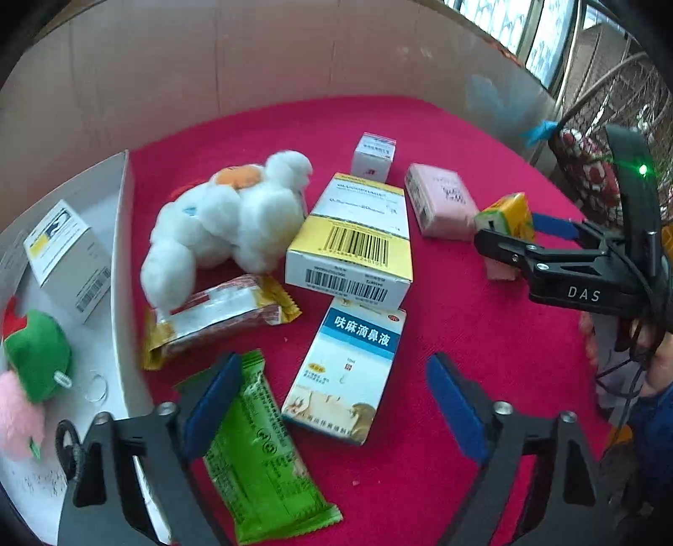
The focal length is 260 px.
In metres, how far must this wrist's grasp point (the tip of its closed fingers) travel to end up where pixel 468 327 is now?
0.089

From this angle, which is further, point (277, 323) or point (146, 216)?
point (146, 216)

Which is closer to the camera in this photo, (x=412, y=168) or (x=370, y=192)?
(x=370, y=192)

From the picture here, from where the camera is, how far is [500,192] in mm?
256

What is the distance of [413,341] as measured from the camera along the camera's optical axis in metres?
0.141

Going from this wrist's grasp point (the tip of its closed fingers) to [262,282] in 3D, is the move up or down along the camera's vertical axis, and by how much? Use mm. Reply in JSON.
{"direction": "up", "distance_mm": 35}

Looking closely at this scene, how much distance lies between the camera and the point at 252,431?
0.318ft

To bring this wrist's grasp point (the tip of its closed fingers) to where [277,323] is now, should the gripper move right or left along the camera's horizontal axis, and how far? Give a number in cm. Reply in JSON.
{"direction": "left", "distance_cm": 2.8}

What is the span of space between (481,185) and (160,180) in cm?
35.5

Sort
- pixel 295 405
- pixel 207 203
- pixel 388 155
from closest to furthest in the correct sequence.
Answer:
1. pixel 295 405
2. pixel 207 203
3. pixel 388 155

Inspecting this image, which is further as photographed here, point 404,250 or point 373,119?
point 373,119

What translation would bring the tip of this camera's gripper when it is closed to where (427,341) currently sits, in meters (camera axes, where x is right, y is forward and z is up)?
(0.054, 0.012, 0.000)

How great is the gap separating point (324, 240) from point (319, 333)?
0.041 metres

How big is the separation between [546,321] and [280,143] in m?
0.312

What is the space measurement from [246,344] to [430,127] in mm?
411

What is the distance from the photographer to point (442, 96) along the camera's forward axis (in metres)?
0.511

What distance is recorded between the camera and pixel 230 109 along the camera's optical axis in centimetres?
29.6

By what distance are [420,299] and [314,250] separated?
0.083 meters

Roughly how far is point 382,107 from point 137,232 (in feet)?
1.345

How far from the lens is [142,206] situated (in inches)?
7.20

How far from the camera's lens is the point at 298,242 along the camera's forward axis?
11.2 centimetres

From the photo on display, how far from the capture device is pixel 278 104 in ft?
1.092

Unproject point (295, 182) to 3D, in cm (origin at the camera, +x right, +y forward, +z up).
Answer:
(-2.1, 13.0, 5.4)

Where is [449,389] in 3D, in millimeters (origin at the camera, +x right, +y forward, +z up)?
(43, 86, -41)

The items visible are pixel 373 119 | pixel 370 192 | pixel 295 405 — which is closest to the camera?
pixel 295 405

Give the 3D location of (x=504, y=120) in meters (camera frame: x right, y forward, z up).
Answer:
(0.724, 0.770, 0.695)

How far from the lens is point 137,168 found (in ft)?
0.714
